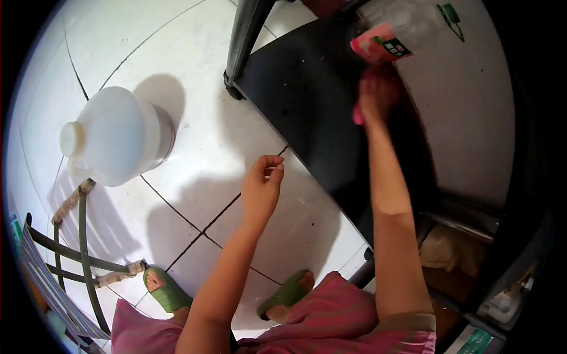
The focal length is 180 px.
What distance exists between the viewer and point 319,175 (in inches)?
15.83

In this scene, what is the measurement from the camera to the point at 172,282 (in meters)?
0.404

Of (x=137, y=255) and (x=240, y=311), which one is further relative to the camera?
(x=240, y=311)

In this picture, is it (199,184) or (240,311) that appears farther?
(240,311)

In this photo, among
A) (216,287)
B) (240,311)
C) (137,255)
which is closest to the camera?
(216,287)

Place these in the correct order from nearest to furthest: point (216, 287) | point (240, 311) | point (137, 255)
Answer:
point (216, 287) < point (137, 255) < point (240, 311)

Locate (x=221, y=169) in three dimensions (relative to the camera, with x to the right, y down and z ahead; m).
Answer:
(-0.149, -0.014, 0.417)

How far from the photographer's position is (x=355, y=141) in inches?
15.93

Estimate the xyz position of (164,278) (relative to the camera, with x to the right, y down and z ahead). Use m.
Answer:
(-0.352, 0.304, 0.383)

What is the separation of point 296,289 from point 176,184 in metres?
0.481

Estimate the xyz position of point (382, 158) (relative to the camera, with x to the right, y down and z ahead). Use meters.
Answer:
(0.197, -0.033, 0.328)

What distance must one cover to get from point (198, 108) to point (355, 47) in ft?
1.293

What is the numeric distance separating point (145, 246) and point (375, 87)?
73.6 cm

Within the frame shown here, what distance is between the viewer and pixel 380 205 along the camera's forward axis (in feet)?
1.037

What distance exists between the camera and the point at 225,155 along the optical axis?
41.5 cm

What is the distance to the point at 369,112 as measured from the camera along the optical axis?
356 mm

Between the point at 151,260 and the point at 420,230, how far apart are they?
3.539 ft

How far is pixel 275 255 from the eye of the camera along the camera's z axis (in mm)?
550

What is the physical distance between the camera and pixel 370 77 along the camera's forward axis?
366mm

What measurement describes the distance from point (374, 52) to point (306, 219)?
1.609 ft

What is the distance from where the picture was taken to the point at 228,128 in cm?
40.8

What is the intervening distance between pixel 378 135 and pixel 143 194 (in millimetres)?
564
